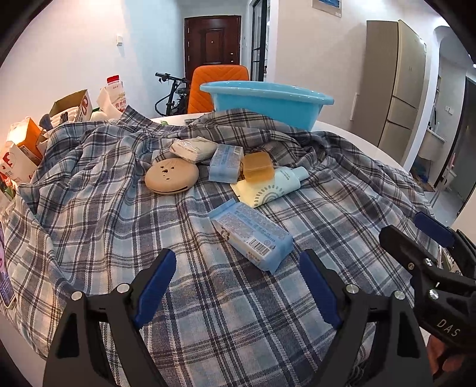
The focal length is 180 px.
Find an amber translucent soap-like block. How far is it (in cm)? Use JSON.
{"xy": [257, 167], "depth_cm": 23.6}
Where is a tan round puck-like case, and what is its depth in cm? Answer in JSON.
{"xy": [171, 176], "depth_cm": 24.6}
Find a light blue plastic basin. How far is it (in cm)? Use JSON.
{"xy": [268, 101], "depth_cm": 26.7}
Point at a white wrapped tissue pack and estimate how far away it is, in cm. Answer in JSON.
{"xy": [193, 147], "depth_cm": 26.1}
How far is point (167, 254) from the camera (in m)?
0.102
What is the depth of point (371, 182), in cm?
27.4
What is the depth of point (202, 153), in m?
0.274
